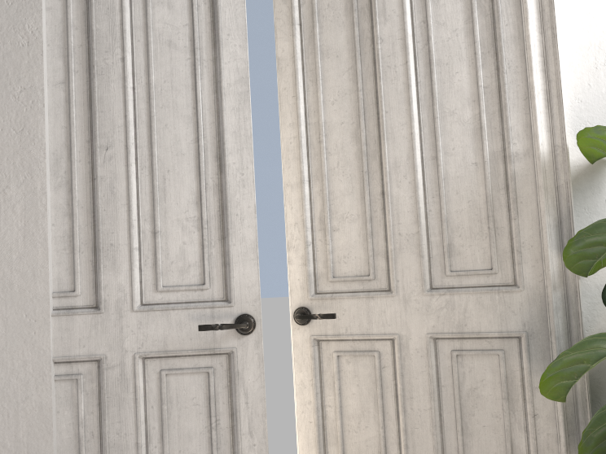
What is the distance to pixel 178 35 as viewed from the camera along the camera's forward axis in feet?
9.18

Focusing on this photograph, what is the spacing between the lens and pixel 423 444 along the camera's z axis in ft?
9.51

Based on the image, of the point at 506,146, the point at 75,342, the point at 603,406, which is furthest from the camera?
the point at 506,146

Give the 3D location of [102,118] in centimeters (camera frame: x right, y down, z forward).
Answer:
(-77, -42, 274)

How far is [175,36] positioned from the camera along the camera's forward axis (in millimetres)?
2798

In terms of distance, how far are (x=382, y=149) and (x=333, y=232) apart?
0.41 m

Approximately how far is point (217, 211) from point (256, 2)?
130ft

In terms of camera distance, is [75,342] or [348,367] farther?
[348,367]

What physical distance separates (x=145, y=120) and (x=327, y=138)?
80cm

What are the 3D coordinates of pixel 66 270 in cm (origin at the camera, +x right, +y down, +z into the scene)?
(-90, 17, 271)

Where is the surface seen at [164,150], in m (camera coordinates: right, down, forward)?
(-0.54, -0.30, 2.76)

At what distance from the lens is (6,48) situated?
272 cm

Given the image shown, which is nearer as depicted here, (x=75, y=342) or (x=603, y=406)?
(x=603, y=406)

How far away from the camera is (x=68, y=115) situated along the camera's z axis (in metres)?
2.76

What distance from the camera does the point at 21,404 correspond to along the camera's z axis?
2629mm

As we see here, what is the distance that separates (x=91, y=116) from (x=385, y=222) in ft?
4.12

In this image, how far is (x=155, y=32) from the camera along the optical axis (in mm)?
2796

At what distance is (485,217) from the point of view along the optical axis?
9.44 ft

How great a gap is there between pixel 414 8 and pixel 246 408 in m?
1.75

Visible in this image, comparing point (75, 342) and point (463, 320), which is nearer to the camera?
point (75, 342)

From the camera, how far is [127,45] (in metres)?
2.77

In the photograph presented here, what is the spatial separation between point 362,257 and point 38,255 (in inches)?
51.0

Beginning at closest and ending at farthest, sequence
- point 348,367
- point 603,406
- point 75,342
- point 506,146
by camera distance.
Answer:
point 603,406 < point 75,342 < point 506,146 < point 348,367
